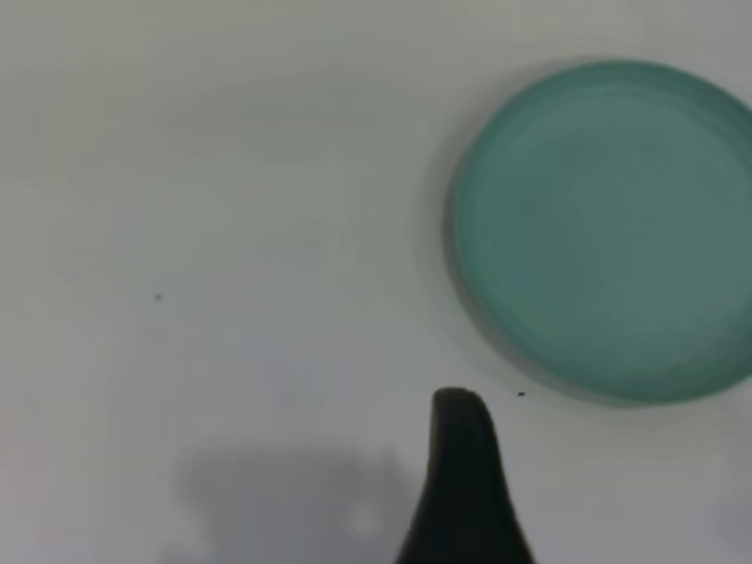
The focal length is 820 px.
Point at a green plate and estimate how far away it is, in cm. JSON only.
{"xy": [601, 205], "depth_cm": 47.9}
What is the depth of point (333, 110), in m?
0.497
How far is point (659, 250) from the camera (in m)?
0.472
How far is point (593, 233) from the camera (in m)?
0.474
